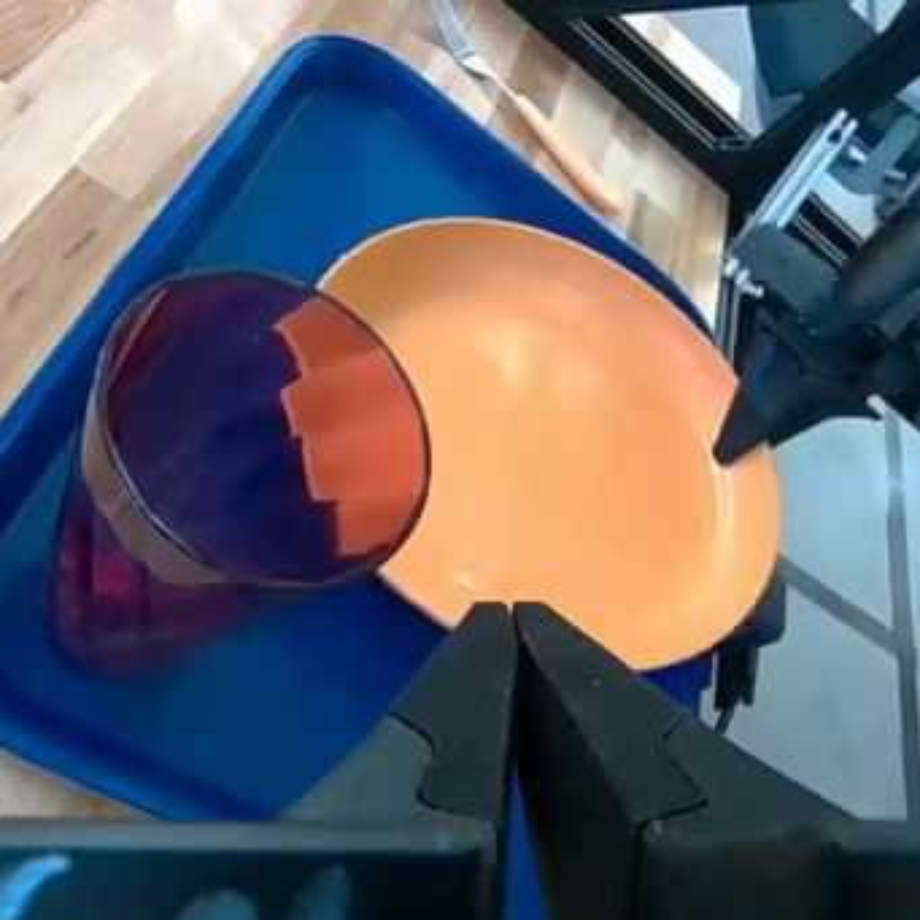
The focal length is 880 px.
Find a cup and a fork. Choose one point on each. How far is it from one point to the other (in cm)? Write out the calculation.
Cup: at (265, 435), depth ≈ 27.2 cm
Fork: at (460, 41), depth ≈ 63.5 cm
Offset in the image plane ≈ 32.0 cm
Depth offset = 63.5 − 27.2 = 36.3 cm
Straight-line distance = √(offset in the image plane² + depth offset²) = √(32.0² + 36.3²) = 48.4 cm
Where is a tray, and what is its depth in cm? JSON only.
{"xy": [343, 157], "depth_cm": 52.1}
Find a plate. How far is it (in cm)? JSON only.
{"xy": [589, 516], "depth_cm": 46.9}
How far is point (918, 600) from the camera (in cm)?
257.4
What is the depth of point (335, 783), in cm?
6.3
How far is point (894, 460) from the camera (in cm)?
283.2
